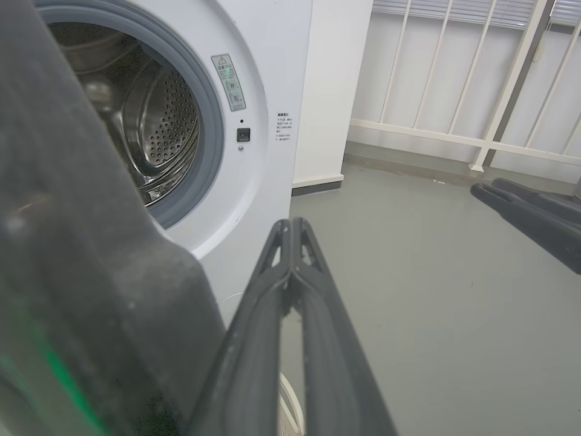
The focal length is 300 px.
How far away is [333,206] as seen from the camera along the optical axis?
1263mm

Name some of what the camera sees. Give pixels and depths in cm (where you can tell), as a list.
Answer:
- grey-ringed steel drum (154, 139)
- grey floor (456, 333): 75.7 cm
- washing machine door (32, 242)
- white railing (511, 79): 119.8 cm

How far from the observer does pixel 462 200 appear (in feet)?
4.597

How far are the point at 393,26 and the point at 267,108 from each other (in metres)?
1.204

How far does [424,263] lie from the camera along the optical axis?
0.987 m

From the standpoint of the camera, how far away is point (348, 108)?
126.2 centimetres

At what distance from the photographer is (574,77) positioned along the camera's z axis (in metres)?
1.140

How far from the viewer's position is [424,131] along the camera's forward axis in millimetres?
1469

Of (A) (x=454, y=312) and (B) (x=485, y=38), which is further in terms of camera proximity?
(B) (x=485, y=38)

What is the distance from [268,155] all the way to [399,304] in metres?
0.581

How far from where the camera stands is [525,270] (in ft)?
3.254

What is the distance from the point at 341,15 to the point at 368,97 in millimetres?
551

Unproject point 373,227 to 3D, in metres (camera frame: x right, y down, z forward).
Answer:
(0.321, 0.035, 1.151)

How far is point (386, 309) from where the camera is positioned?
2.670ft

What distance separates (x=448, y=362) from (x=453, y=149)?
1146mm

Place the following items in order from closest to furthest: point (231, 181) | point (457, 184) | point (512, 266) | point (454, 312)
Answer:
point (231, 181) → point (454, 312) → point (512, 266) → point (457, 184)

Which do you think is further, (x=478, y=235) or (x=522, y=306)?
(x=478, y=235)

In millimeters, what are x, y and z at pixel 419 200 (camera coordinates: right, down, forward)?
(599, -85, 1371)
